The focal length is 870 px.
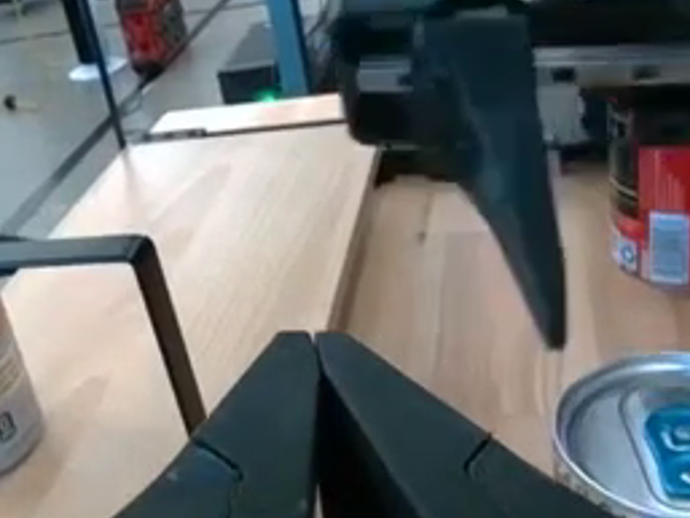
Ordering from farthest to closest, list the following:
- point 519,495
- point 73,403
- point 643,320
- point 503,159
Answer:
1. point 643,320
2. point 73,403
3. point 503,159
4. point 519,495

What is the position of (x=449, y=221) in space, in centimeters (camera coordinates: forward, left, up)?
(56.5, -6.4, 2.4)

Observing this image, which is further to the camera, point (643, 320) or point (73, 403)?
point (643, 320)

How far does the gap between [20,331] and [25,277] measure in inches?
2.32

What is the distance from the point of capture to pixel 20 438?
34.7 cm

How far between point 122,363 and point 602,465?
265mm

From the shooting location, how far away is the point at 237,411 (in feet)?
0.266

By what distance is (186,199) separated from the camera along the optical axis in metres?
0.549

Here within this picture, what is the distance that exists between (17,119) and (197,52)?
0.870m

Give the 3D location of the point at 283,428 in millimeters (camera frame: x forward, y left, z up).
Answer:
(78, 6, -15)

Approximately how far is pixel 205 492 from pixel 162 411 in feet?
1.019

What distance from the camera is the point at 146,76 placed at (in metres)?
3.669

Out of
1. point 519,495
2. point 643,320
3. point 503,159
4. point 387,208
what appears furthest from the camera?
point 387,208

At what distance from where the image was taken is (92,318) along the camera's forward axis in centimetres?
43.8

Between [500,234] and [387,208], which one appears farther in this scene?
[387,208]

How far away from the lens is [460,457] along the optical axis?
0.074m

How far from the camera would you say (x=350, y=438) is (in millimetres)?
84

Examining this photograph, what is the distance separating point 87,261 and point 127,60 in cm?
383.4

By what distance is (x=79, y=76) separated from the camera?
4.107 meters

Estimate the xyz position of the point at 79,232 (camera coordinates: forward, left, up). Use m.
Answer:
(0.528, 0.167, 0.017)

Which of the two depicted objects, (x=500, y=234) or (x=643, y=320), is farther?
(x=643, y=320)

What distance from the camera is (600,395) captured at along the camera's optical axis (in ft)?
0.664

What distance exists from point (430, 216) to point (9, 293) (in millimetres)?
268
